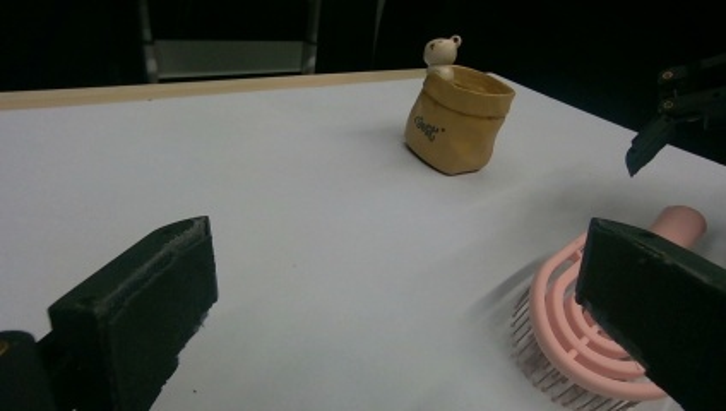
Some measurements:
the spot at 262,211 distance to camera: 0.25 m
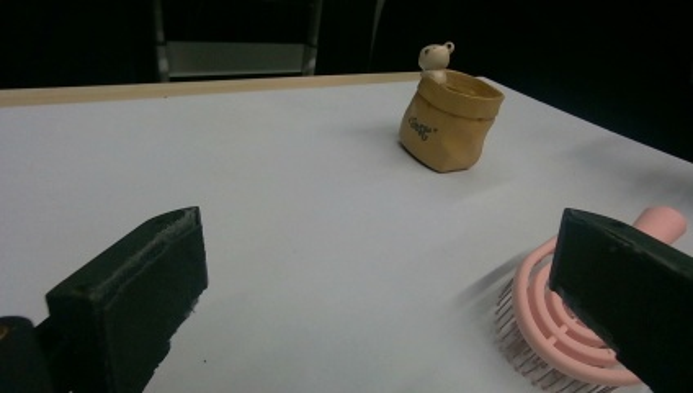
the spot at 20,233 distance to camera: 0.20 m
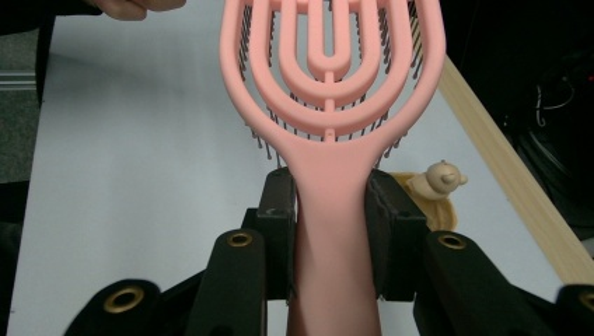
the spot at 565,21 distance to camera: 1.02 m
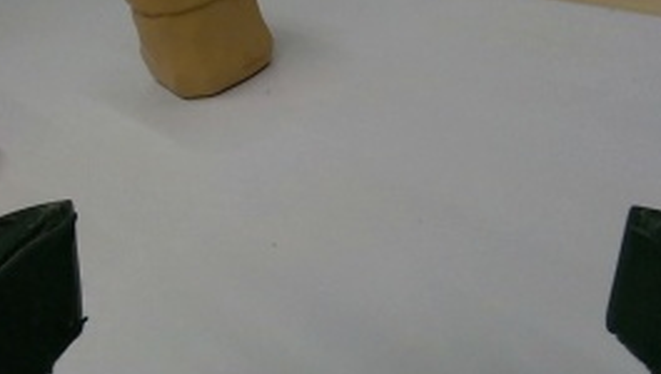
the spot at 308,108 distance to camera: 0.31 m
